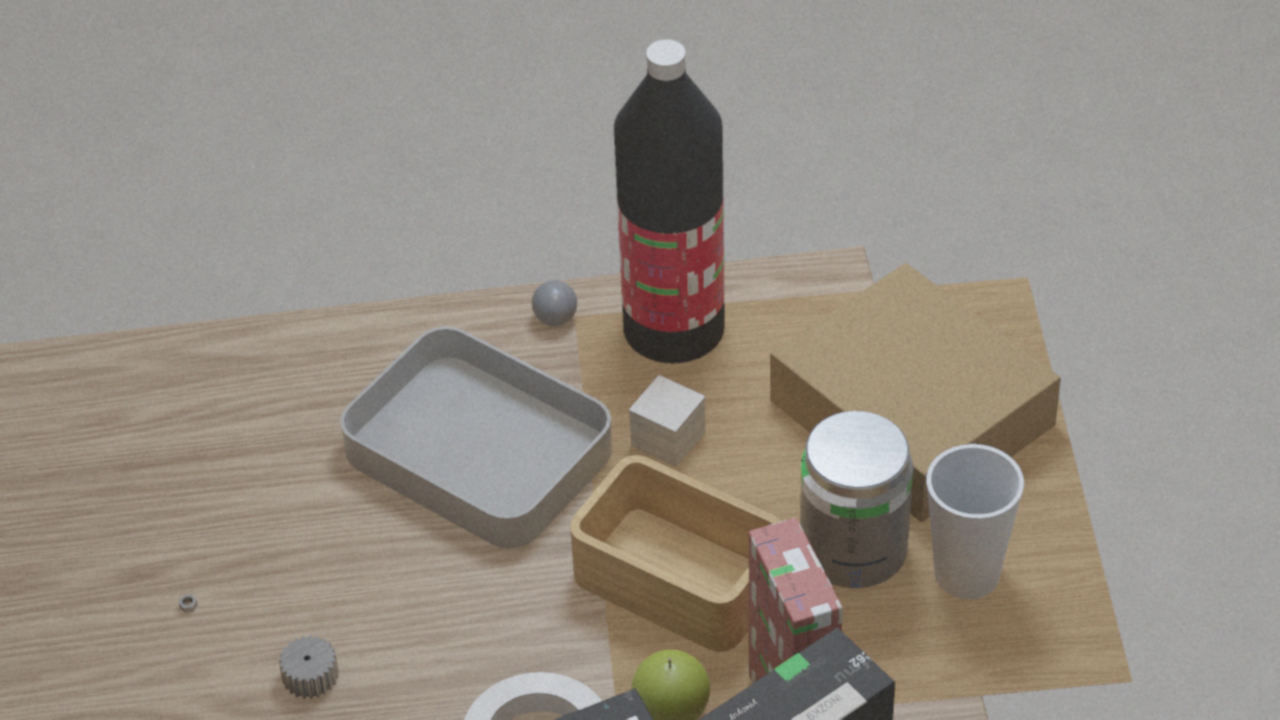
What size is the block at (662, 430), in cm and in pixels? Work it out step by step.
Physical size ≈ 6.3 cm
Edges: (651, 455), (683, 386)
Apparent size = √((683 - 651)² + (455 - 386)²) = 76 px
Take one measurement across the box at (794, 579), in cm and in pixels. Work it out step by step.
Physical size ≈ 10.3 cm
Edges: (794, 518), (796, 654)
Apparent size = √((796 - 794)² + (654 - 518)²) = 136 px
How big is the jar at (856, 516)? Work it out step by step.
Physical size ≈ 14.1 cm
Edges: (856, 412), (856, 587)
Apparent size = 587 - 412 = 175 px
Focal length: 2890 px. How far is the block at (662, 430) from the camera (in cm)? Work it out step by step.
Distance from the camera = focal length · physical size / apparent size = 2890 · 6.3 / 76 = 239.6 cm
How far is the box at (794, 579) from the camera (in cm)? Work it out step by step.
Distance from the camera = focal length · physical size / apparent size = 2890 · 10.3 / 136 = 218.9 cm
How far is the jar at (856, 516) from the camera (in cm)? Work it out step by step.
Distance from the camera = focal length · physical size / apparent size = 2890 · 14.1 / 175 = 232.9 cm
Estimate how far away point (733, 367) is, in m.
2.452
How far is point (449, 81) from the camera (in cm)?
379.2
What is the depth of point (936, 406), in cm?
233.5
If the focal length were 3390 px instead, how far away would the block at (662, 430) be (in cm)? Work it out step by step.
Distance from the camera = focal length · physical size / apparent size = 3390 · 6.3 / 76 = 281.0 cm
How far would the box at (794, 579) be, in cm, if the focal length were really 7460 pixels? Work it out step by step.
Distance from the camera = focal length · physical size / apparent size = 7460 · 10.3 / 136 = 565.0 cm
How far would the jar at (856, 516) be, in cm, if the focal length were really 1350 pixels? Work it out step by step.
Distance from the camera = focal length · physical size / apparent size = 1350 · 14.1 / 175 = 108.8 cm
